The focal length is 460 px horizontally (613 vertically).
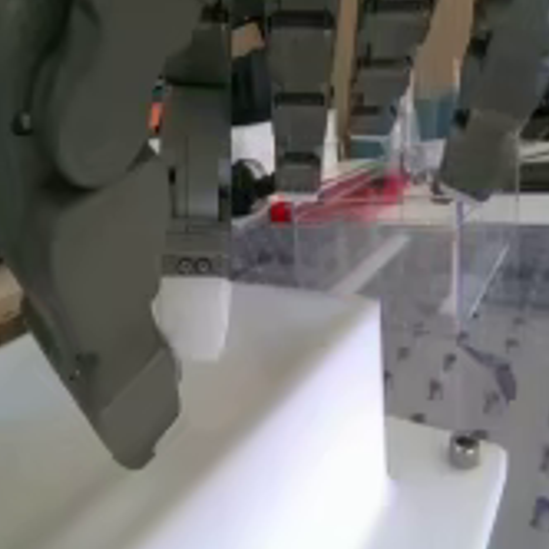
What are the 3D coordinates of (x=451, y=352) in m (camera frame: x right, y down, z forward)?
(0.092, 0.031, 0.234)

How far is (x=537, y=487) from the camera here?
0.150m

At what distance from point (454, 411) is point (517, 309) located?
4.09 inches

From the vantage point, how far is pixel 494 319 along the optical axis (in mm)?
261

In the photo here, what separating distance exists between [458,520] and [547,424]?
2.69 inches

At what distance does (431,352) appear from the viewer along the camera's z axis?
0.778 feet

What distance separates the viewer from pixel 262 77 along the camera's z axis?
1.236m

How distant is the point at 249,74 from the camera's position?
4.064ft

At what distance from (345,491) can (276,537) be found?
1.18 inches

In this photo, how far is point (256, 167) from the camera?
1.187 metres

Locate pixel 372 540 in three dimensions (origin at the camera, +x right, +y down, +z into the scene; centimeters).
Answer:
(2.9, 6.1, 13.5)

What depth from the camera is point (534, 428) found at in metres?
0.176

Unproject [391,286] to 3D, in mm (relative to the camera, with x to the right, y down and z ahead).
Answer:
(70, 5, 270)

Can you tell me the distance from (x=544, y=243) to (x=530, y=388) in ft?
0.645

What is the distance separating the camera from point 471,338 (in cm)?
24.5

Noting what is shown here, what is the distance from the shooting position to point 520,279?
0.304m
